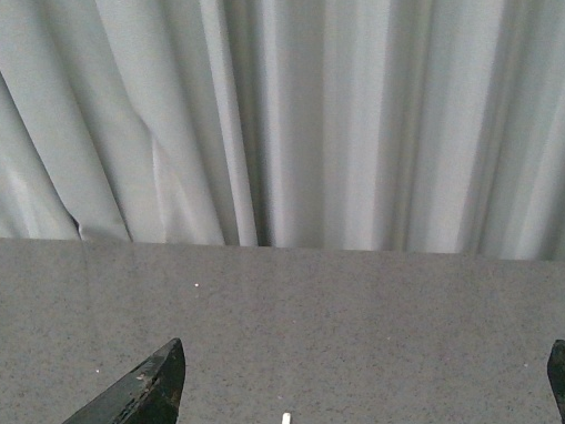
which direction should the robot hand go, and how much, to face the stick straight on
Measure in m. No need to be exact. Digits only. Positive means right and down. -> [-0.04, 0.27]
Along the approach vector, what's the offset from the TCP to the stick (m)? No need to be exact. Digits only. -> 0.21
